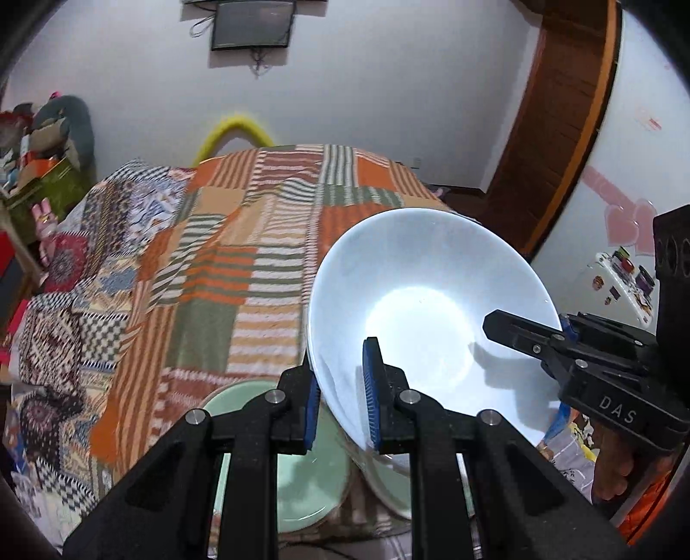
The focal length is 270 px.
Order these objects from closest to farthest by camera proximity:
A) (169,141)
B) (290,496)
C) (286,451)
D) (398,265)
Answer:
1. (286,451)
2. (398,265)
3. (290,496)
4. (169,141)

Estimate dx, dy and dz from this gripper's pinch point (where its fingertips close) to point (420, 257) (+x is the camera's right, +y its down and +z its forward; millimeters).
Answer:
(48, -48, 33)

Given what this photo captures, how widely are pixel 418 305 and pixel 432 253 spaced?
0.035 meters

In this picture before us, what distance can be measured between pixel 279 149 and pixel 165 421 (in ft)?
2.524

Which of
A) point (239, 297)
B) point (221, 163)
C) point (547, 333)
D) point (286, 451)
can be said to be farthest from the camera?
point (221, 163)

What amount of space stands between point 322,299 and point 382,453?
0.066 m

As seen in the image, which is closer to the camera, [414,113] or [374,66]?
[374,66]

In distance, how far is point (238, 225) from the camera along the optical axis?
1.491 ft

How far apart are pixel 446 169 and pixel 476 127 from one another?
0.466m

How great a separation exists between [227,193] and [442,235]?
61.1 centimetres

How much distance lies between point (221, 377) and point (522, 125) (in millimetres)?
2477

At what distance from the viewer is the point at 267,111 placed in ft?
3.958

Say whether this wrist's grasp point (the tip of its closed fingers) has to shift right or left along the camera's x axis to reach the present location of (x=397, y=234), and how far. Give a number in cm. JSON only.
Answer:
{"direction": "right", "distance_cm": 3.1}

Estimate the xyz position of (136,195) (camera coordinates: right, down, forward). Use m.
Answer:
(-0.655, -0.259, 0.606)

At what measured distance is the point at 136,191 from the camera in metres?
0.608

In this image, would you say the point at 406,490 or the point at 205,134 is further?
the point at 205,134

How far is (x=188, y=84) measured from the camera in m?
0.906

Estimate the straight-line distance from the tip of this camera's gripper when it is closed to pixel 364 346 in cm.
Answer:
2.0

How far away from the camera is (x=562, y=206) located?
39.58 inches

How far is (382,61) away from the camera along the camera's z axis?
1.159 m

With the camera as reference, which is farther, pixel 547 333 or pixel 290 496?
pixel 290 496

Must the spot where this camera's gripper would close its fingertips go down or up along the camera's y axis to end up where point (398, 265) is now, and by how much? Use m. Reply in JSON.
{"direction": "up", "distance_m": 0.042}

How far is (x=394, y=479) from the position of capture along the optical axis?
0.635ft

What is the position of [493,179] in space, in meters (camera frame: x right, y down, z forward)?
(1.343, -0.891, 2.014)

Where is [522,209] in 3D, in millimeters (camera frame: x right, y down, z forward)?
(1442, -563, 1762)

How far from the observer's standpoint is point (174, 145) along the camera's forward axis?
1.117 m

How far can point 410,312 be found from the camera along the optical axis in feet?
0.520
